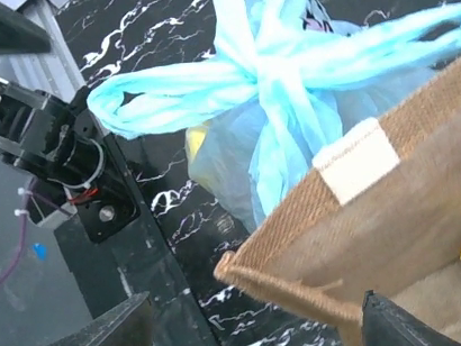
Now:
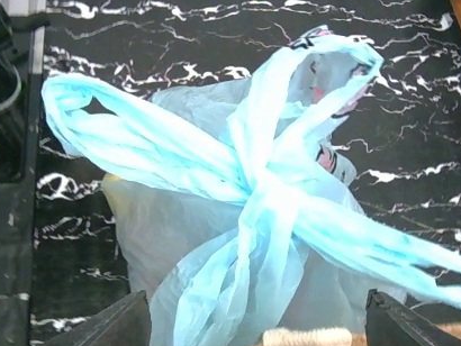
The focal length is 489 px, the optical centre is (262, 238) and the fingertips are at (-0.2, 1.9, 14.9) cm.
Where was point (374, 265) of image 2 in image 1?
[377, 65]
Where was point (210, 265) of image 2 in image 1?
[265, 153]
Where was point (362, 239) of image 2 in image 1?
[357, 54]
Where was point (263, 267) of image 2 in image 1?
[304, 130]
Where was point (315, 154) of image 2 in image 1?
[300, 27]
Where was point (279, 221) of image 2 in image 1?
[289, 85]
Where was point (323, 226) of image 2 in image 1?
[324, 66]
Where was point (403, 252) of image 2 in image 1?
[392, 39]
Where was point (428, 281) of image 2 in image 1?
[421, 45]
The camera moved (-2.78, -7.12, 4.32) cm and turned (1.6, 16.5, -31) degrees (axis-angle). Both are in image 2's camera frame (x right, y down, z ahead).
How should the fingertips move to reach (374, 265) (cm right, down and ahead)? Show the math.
Same point in image 1: (377, 65)
Lens distortion: small
With the camera's turn undone = (377, 65) rotated by (-1.6, -16.5, 31) degrees = (305, 130)
Disparity in y = 130 - 265 = -135 px
Pixels from centre = 130 - 238 = -108 px
Depth = (focal length * move down - pixels from centre * move ahead) / disparity = (489 * (-7.12) - (-108) * 4.32) / (-135) = (-3481.68 - (-466.56)) / (-135) = -3015.12 / (-135) = 22.3 cm
Right of the camera = (x - centre x) * depth / focal length = (374 - 262) * 22.3 / 489 = 5.1 cm
Down from the camera = (y - centre y) * depth / focal length = (265 - 238) * 22.3 / 489 = 1.2 cm
From the fingertips = (right, down, depth) - fingertips = (5.1, 1.2, 22.3) - (-0.2, 1.9, 14.9) = (5.3, -0.7, 7.4) cm
Is that point where the fingertips would close? no
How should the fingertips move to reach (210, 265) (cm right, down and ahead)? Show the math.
Same point in image 1: (265, 153)
Lens distortion: small
With the camera's turn undone = (265, 153) rotated by (-1.6, -16.5, 31) degrees = (170, 140)
Disparity in y = 140 - 265 = -125 px
Pixels from centre = 140 - 238 = -98 px
Depth = (focal length * move down - pixels from centre * move ahead) / disparity = (489 * (-7.12) - (-98) * 4.32) / (-125) = (-3481.68 - (-423.36)) / (-125) = -3058.32 / (-125) = 24.5 cm
Right of the camera = (x - centre x) * depth / focal length = (210 - 262) * 24.5 / 489 = -2.6 cm
Down from the camera = (y - centre y) * depth / focal length = (265 - 238) * 24.5 / 489 = 1.4 cm
From the fingertips = (right, down, depth) - fingertips = (-2.6, 1.4, 24.5) - (-0.2, 1.9, 14.9) = (-2.4, -0.5, 9.6) cm
Is that point where the fingertips would close? no
